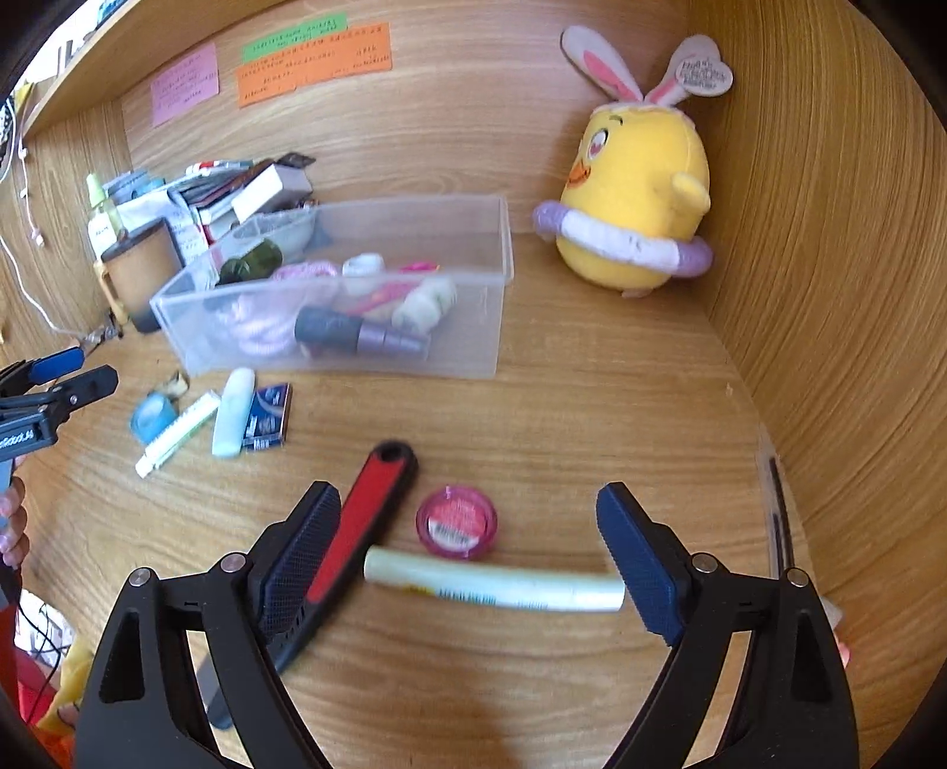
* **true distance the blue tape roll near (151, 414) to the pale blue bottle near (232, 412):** 3 inches
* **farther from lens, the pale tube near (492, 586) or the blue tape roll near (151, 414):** the blue tape roll
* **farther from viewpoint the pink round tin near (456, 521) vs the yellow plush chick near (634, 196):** the yellow plush chick
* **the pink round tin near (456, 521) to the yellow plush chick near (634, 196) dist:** 10 inches
